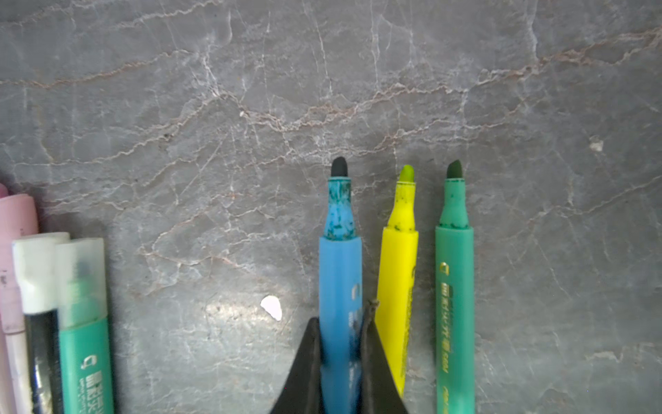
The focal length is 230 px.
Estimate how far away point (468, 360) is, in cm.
9.6
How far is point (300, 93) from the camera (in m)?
0.11
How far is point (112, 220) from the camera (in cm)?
11.3
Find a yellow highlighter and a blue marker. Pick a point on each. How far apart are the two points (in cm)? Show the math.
Yellow highlighter: at (398, 236), depth ≈ 9.6 cm
Blue marker: at (341, 278), depth ≈ 7.8 cm
Offset in the image plane ≈ 2.6 cm
Depth offset = 9.6 - 7.8 = 1.8 cm
Total distance = sqrt(offset in the image plane^2 + depth offset^2) = sqrt(2.6^2 + 1.8^2) = 3.2 cm
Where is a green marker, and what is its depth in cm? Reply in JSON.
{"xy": [453, 235], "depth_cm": 9.5}
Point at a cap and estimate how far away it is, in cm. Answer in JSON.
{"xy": [79, 262], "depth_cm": 10.4}
